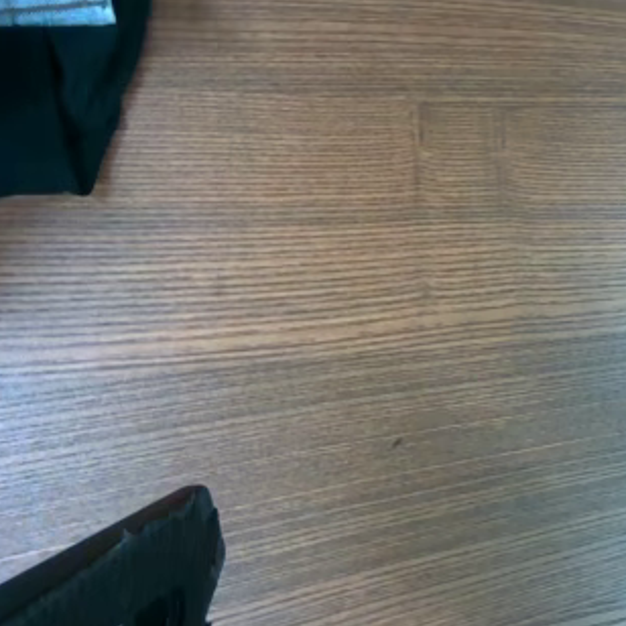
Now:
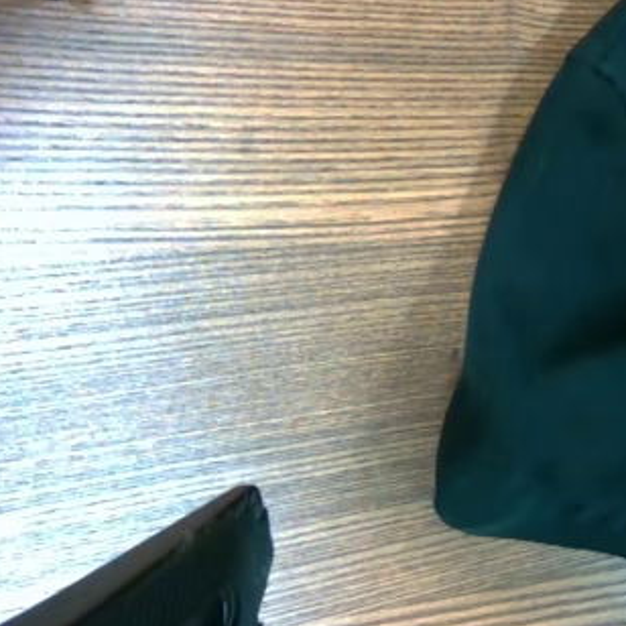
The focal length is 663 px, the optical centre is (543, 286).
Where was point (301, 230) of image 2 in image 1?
[261, 351]
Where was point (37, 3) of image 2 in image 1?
[69, 198]
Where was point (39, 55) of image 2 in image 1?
[67, 234]
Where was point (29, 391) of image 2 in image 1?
[39, 492]
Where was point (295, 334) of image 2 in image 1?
[257, 434]
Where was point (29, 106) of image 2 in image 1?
[57, 271]
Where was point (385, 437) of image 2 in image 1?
[330, 517]
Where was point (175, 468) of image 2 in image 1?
hidden
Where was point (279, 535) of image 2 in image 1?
[242, 609]
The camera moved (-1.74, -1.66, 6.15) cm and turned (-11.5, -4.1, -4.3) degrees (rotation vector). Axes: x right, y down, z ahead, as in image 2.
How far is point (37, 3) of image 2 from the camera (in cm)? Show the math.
Match in image 1: (69, 198)
Lens distortion: too large to triangulate
Depth ≈ 16.0 cm
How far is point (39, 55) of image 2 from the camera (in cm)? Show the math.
Match in image 1: (67, 234)
Lens distortion: too large to triangulate
Depth ≈ 16.2 cm
